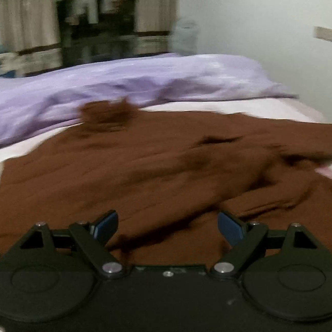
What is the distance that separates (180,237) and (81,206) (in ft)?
0.335

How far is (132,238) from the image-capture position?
0.544 feet

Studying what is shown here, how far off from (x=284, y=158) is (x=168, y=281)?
293mm

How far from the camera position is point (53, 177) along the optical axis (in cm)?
24.7

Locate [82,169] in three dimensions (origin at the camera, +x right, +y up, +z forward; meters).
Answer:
(-0.122, -0.005, 0.263)

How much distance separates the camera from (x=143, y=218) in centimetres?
17.5

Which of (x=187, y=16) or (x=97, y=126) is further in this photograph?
(x=187, y=16)

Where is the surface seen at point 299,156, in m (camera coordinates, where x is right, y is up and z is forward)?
(0.225, 0.016, 0.264)

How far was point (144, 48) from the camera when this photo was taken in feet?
6.795

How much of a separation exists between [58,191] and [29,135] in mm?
343

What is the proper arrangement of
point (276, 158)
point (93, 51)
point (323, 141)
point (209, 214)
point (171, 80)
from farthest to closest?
1. point (93, 51)
2. point (171, 80)
3. point (323, 141)
4. point (276, 158)
5. point (209, 214)

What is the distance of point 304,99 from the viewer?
1045 mm

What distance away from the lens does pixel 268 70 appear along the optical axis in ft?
4.166

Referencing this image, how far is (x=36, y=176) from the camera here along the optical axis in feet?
0.806

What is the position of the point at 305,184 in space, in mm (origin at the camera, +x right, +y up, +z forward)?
(196, -26, 215)

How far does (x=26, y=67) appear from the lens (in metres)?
1.483

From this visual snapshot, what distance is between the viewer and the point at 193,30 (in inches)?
76.15

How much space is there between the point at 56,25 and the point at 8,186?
234.4cm

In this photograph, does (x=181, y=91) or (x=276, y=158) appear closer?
(x=276, y=158)

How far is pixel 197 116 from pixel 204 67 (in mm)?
425

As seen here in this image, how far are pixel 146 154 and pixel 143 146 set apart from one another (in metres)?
0.026

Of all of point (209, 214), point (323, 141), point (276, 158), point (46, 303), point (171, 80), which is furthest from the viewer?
point (171, 80)

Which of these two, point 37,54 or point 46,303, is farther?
point 37,54
